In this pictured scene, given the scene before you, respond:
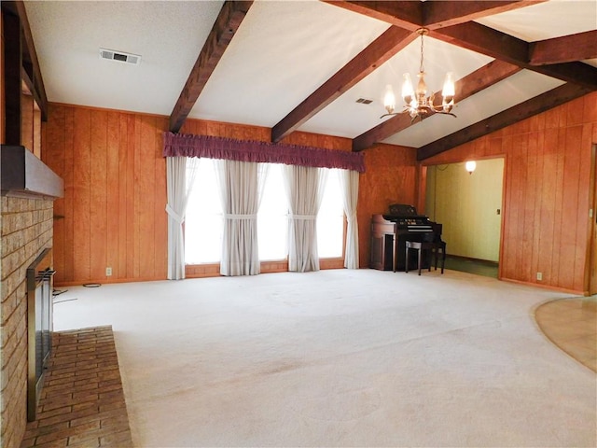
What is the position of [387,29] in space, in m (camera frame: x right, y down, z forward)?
(0.87, -1.91, 3.59)

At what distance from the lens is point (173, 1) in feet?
9.46

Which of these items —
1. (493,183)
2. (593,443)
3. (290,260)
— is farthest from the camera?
(493,183)

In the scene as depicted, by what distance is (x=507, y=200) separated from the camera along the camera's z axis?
5938 mm

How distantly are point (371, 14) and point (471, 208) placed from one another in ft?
21.1

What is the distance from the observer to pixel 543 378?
2.45 metres

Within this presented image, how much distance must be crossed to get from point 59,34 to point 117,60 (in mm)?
560

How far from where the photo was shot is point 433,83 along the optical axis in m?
4.87

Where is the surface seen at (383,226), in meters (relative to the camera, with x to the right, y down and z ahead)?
(1.56, 0.04, 6.68)

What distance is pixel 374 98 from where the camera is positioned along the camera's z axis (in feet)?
17.1

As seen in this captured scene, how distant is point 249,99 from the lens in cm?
494

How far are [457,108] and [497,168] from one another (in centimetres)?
259

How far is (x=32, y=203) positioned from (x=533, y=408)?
302cm

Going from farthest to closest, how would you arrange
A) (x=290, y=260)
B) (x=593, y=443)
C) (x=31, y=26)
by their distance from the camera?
1. (x=290, y=260)
2. (x=31, y=26)
3. (x=593, y=443)

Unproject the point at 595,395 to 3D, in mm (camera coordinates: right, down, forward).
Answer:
(1828, 1053, 2250)

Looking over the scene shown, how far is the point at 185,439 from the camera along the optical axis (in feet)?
5.78

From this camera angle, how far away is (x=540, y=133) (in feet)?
18.1

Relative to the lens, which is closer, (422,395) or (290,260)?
(422,395)

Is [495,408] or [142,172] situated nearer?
[495,408]

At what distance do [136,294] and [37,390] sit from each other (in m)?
2.44

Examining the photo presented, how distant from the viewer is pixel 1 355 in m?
1.38

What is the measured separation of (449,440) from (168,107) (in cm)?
485

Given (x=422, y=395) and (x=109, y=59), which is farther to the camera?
(x=109, y=59)
